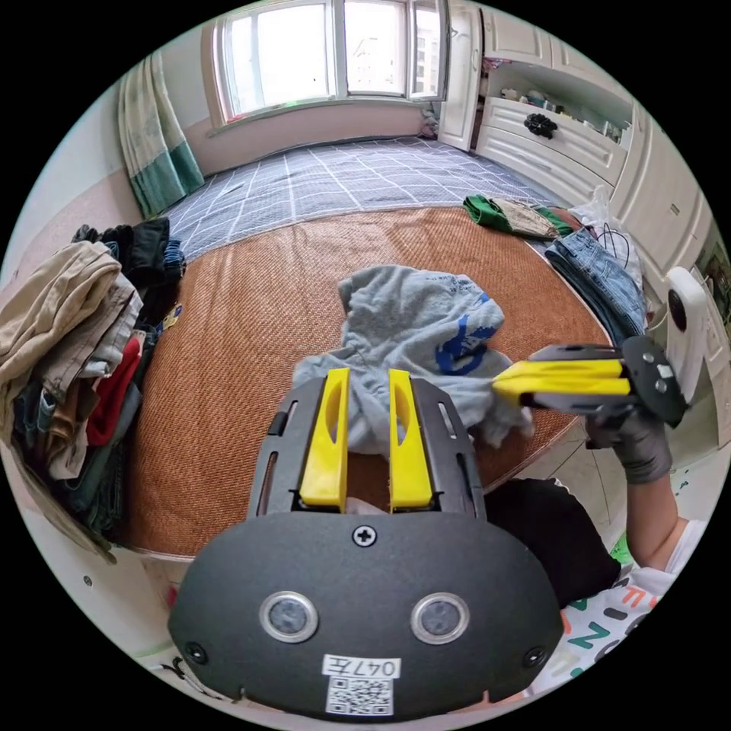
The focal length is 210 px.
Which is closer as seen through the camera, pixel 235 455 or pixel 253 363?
pixel 235 455

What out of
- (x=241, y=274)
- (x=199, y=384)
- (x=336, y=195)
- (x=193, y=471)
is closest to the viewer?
(x=193, y=471)

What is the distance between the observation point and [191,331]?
21.21 inches

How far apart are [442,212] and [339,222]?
0.521 metres

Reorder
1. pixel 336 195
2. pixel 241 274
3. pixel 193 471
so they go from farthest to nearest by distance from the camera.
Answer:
pixel 336 195 > pixel 241 274 > pixel 193 471

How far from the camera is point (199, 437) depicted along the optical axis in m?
0.407

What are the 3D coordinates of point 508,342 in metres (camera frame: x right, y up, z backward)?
(0.399, 0.087, -0.528)

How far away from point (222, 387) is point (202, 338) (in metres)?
0.203

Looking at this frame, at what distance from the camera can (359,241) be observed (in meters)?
0.730

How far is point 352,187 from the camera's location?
102.8cm

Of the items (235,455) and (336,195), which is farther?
(336,195)

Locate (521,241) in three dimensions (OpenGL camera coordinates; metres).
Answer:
(0.764, 0.653, -0.780)

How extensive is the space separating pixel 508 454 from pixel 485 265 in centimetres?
65.6

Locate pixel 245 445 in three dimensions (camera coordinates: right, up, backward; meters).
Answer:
(-0.266, -0.159, -0.410)

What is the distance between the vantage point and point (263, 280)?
63.2 centimetres

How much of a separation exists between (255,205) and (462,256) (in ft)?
3.944

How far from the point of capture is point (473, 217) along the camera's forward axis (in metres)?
0.829

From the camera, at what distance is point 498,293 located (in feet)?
2.007

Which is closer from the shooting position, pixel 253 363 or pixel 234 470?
pixel 234 470

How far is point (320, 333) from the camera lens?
53.9 cm

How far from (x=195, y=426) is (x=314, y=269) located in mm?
586

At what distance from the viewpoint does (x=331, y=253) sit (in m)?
0.692

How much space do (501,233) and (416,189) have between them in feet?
1.965
